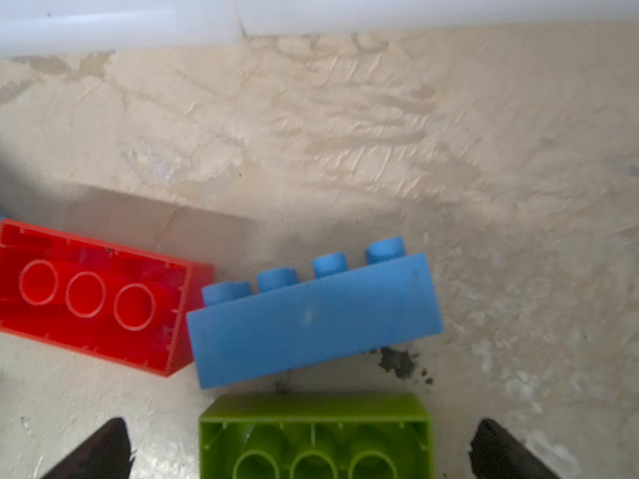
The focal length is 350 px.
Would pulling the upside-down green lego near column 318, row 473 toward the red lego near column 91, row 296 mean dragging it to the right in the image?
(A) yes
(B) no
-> B
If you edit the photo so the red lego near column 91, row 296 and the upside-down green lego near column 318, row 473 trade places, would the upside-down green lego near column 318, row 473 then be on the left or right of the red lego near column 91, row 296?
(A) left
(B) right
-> A
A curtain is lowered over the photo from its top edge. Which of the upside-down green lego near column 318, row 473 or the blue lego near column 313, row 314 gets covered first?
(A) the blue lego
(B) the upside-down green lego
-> A
